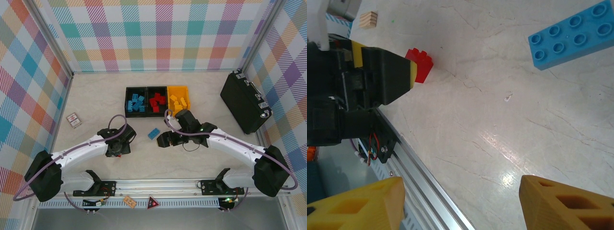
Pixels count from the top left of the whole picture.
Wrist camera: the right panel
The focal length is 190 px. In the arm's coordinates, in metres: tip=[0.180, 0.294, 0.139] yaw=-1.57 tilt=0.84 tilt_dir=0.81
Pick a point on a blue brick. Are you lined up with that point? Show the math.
Blue brick: pixel (570, 33)
Spot straight below the gripper: (539, 156)
Offset right in the picture ≈ 0.038 m
Offset up in the picture ≈ 0.108 m
Picture right, in the arm's axes = (cos(yaw), sin(yaw)) = (cos(-1.57), sin(-1.57)) = (0.001, -1.000)
Picture up, in the arm's axes = (-sin(yaw), cos(yaw)) = (1.000, 0.001)
Move = offset right · picture right + offset up · picture up = 0.038 · (0.001, -1.000) + 0.108 · (1.000, 0.001) = (0.108, -0.038) m
Target = tip + move = (0.180, 0.294) + (0.108, -0.038) = (0.288, 0.256) m
Length of the move = √(0.108² + (-0.038)²) = 0.114 m
Lined up (within 0.02 m)? 0.114 ≥ 0.02, so no
